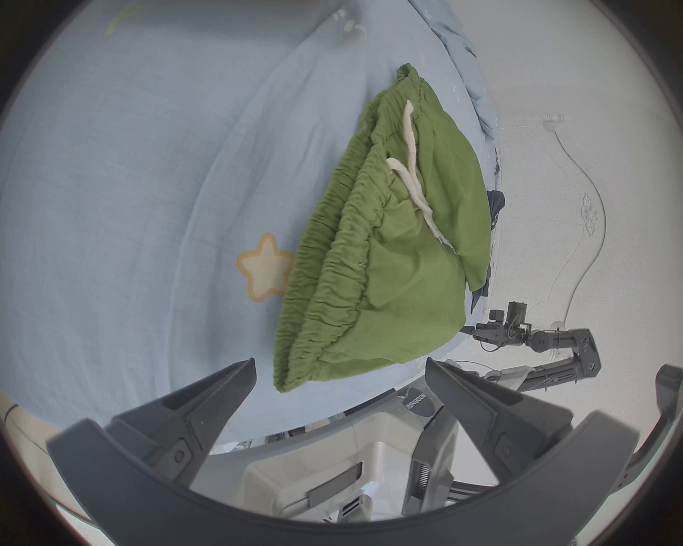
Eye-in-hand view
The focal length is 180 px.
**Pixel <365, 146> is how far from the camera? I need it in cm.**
12.0 centimetres

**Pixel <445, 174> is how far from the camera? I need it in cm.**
16.0 centimetres

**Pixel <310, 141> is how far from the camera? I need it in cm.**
10.7 centimetres

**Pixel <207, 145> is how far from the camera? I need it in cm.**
6.9 centimetres

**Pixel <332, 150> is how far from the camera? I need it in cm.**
11.9 centimetres

